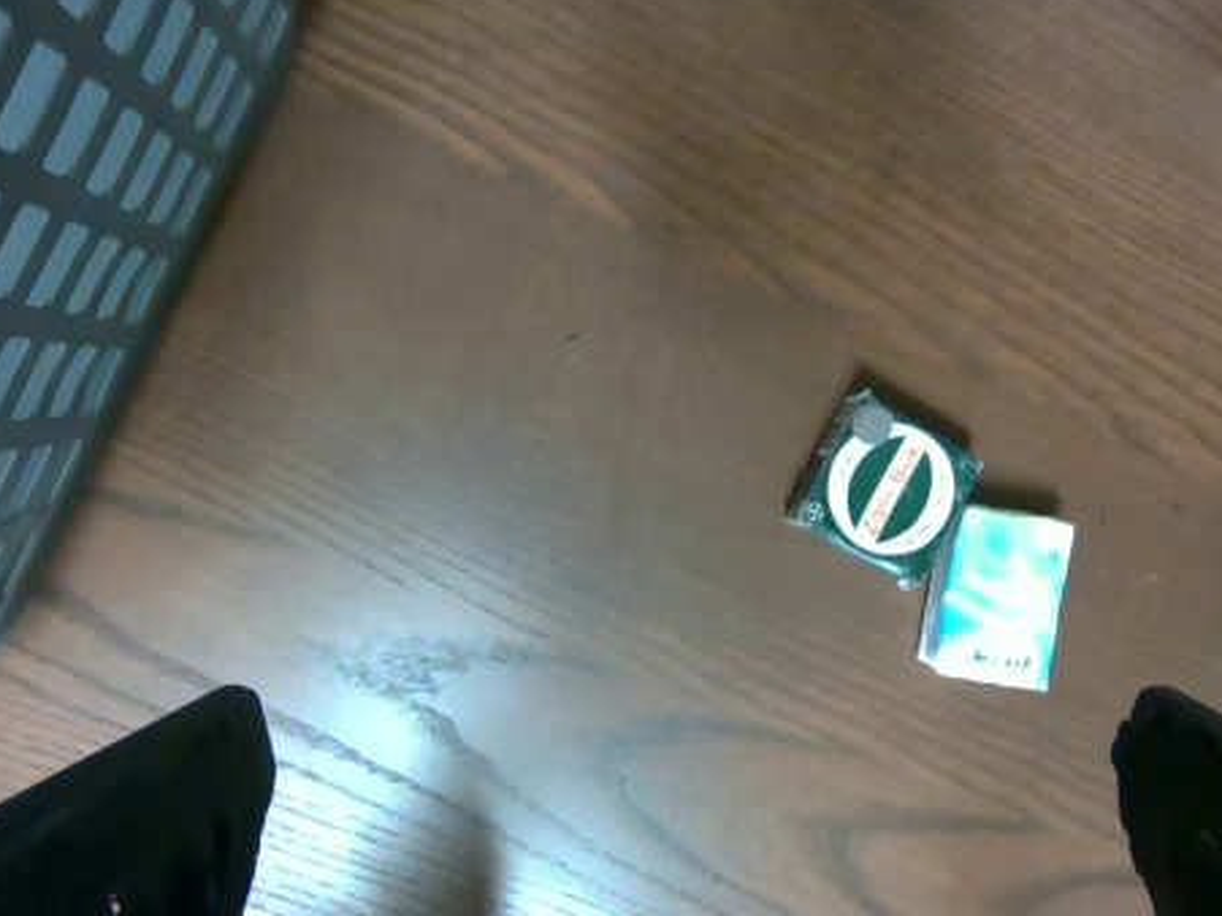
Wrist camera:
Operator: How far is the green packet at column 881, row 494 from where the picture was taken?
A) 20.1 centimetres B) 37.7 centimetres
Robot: B
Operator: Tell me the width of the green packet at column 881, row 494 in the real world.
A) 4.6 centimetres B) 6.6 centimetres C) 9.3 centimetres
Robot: B
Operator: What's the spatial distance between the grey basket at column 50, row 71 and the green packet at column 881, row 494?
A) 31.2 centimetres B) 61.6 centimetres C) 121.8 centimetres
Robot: A
